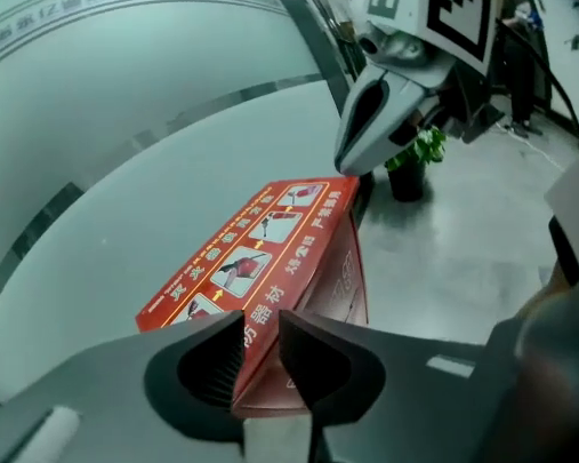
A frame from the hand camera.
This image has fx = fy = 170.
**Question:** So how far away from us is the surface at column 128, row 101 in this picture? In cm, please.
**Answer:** 21.4

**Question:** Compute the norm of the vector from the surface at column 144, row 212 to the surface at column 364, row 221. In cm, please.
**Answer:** 105.9

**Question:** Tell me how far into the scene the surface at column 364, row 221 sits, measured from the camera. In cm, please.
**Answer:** 102.2

